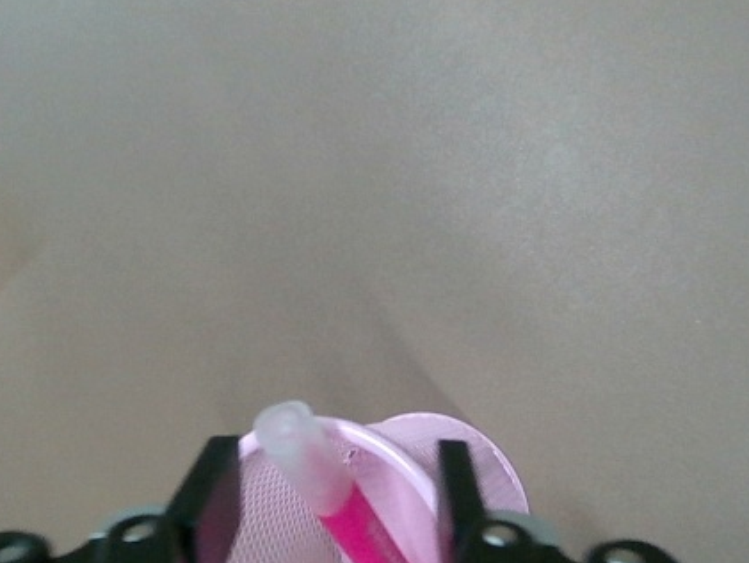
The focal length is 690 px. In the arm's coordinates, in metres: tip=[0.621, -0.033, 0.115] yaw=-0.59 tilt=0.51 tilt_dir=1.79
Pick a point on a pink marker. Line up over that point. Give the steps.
Pink marker: pixel (292, 439)
Where the gripper would land: (419, 482)
Offset right in the image: about -0.012 m
Offset up in the image: about 0.015 m
Image right, in the arm's axes = (cos(yaw), sin(yaw)) = (cos(-0.59), sin(-0.59)) = (0.831, -0.556)
Image up, in the arm's axes = (-sin(yaw), cos(yaw)) = (0.556, 0.831)
Move = offset right * image right + offset up * image up = -0.012 * (0.831, -0.556) + 0.015 * (0.556, 0.831) = (-0.002, 0.019) m
New position = tip + move = (0.621, -0.033) + (-0.002, 0.019) = (0.619, -0.014) m
Length of the move = sqrt((-0.002)^2 + 0.019^2) = 0.019 m
Already lined up (within 0.02 m)? 0.019 < 0.02, so yes
